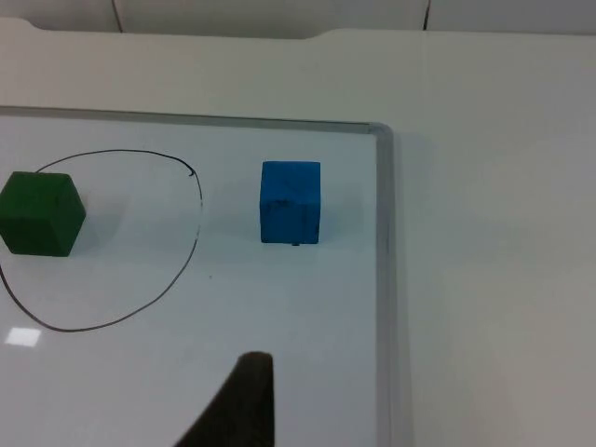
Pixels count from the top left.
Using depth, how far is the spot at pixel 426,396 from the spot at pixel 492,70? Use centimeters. About 41.9 cm.
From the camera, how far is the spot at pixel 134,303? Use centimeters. 44.6 cm, roughly.
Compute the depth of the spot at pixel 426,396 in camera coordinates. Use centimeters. Maybe 39.5 cm.
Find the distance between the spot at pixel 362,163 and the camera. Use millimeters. Approximately 551 mm.
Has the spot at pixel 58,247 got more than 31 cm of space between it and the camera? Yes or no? yes
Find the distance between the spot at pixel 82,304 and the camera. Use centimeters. It's roughly 44.7 cm from the lens.
